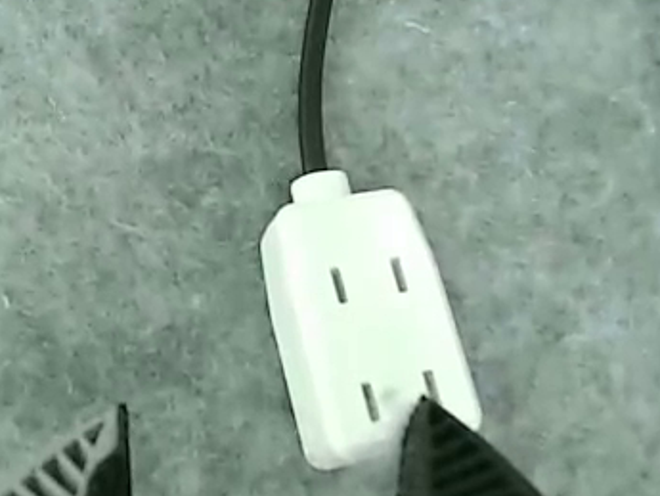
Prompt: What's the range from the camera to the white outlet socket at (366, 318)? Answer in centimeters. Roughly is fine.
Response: 16cm

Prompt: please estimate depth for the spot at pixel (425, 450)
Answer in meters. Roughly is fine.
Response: 0.11m

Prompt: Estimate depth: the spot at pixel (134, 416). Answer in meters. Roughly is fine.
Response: 0.16m

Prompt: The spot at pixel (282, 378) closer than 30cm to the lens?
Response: Yes

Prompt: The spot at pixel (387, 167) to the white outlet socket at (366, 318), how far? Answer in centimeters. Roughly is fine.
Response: 4cm

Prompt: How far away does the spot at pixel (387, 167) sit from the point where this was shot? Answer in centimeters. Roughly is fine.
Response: 19cm

